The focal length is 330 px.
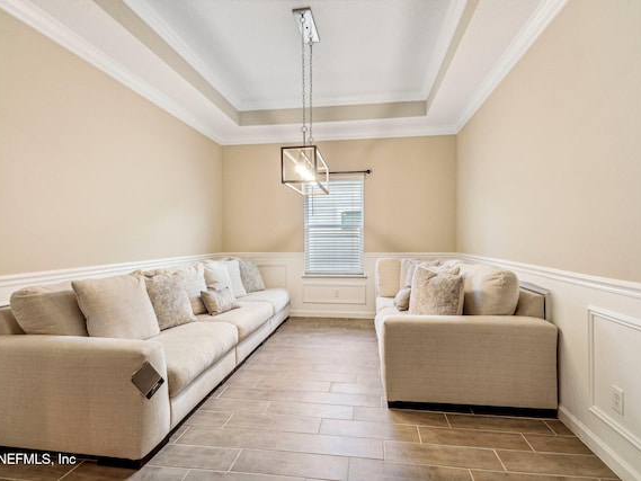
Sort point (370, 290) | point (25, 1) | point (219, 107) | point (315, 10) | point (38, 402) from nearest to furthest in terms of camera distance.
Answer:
point (38, 402)
point (25, 1)
point (315, 10)
point (219, 107)
point (370, 290)

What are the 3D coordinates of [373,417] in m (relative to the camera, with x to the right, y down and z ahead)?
(0.36, 1.20, 2.24)

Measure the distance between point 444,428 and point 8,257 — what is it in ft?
9.74

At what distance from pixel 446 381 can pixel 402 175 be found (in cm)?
319

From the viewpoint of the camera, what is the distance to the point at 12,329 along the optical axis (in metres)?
1.95

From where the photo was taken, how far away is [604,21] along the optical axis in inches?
70.3

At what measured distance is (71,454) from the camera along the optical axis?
1.76 m

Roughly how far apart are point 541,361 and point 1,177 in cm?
365

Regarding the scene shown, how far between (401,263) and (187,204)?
282 centimetres

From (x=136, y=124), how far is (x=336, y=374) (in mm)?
3049

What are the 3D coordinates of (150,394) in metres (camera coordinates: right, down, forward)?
(-0.90, 0.81, 1.71)

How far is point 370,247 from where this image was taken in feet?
16.2

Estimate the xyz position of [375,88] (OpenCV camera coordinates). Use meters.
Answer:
(0.71, -1.96, 4.26)

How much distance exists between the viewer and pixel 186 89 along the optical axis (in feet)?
11.4

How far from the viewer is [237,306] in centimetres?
353

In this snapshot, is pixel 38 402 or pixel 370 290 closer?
pixel 38 402

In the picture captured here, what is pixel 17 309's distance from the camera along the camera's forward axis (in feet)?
6.21

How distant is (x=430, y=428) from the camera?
2109 mm

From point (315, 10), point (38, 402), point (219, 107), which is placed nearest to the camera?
point (38, 402)

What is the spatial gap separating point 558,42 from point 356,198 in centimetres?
304

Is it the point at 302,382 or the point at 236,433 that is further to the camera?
the point at 302,382

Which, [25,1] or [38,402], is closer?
[38,402]

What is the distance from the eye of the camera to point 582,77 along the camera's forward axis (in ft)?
6.44
